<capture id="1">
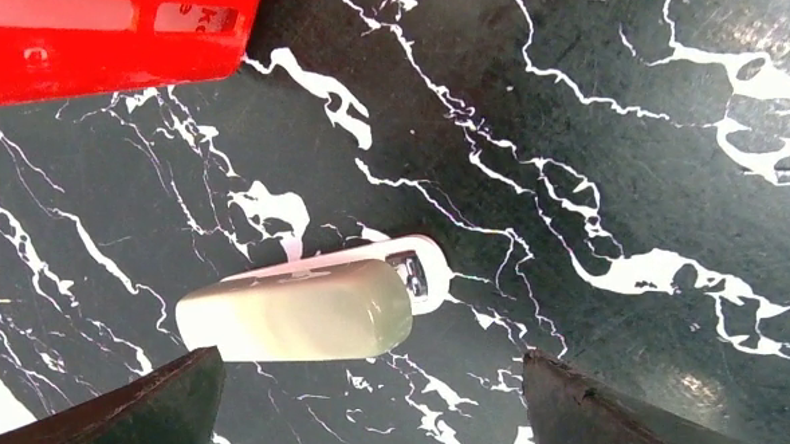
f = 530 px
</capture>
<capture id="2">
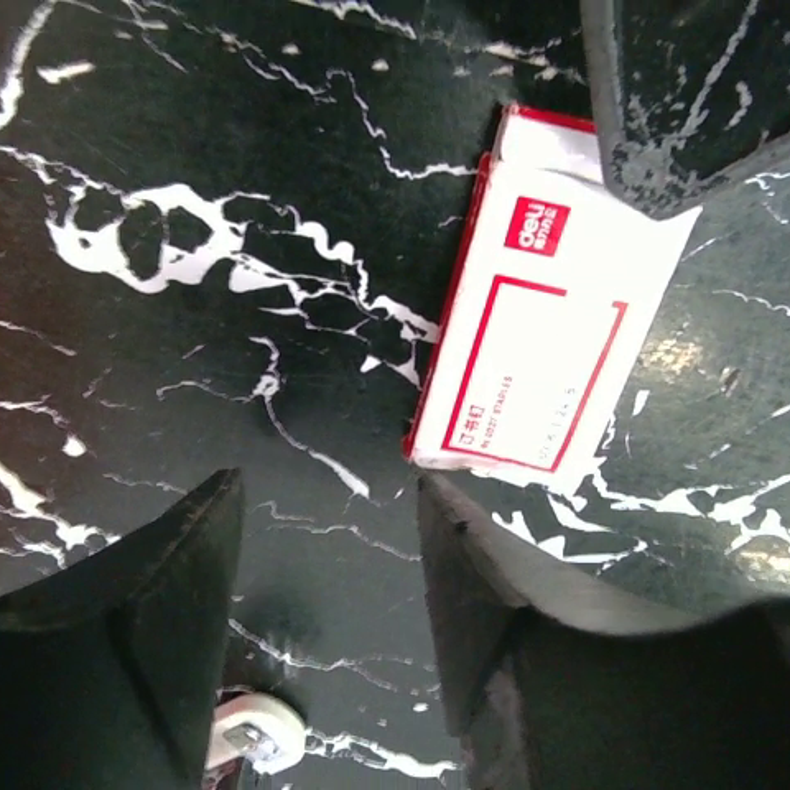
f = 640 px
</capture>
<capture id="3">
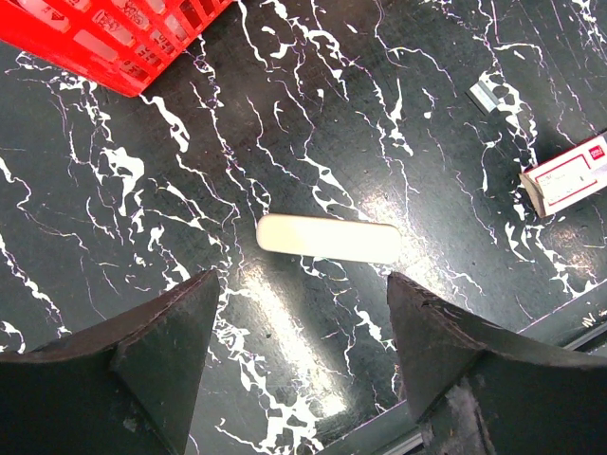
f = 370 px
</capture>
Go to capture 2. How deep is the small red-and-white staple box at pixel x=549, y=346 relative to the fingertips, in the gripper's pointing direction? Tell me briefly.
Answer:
1.1 centimeters forward.
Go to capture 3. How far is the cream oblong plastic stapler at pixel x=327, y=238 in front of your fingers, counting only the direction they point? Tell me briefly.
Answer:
8.3 centimeters ahead.
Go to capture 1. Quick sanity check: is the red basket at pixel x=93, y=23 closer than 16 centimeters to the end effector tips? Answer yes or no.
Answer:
Yes
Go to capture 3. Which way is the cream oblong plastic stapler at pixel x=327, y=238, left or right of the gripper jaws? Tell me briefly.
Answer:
My answer: right.
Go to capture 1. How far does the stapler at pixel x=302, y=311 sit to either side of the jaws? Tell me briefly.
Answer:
2.2 centimeters to the left.
